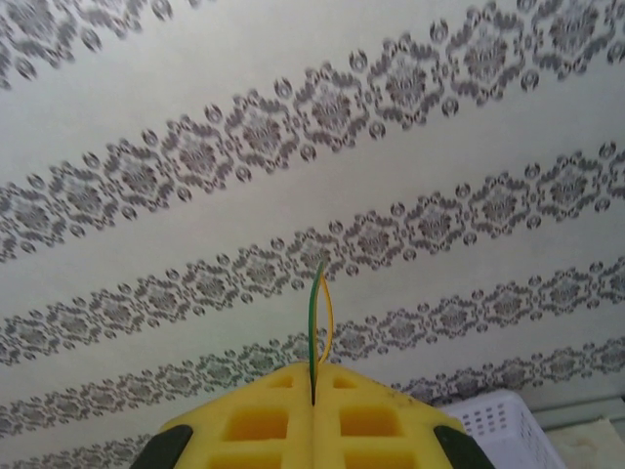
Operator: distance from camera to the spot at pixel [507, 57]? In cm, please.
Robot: 28.0 centimetres
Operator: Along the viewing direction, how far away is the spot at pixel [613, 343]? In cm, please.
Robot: 45.7 centimetres
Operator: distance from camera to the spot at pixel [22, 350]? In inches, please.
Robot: 18.4 inches
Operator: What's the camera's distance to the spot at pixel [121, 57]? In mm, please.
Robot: 282 millimetres
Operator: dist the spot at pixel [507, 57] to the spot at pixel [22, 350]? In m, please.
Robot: 0.600 metres
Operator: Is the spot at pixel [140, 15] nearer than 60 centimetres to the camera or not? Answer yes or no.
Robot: yes
